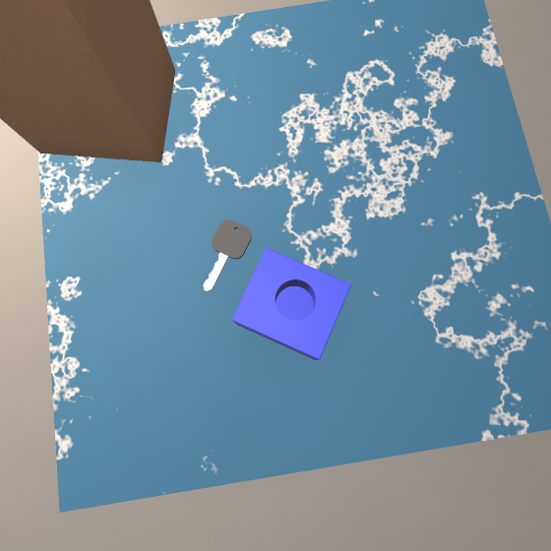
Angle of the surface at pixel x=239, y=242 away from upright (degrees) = 90
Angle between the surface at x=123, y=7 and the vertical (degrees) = 0
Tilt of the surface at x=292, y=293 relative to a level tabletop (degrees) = 0
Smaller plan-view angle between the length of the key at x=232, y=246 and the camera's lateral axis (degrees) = 65
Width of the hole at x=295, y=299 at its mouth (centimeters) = 3
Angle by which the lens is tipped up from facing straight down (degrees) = 11
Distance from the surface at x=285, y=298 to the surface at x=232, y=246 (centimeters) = 6
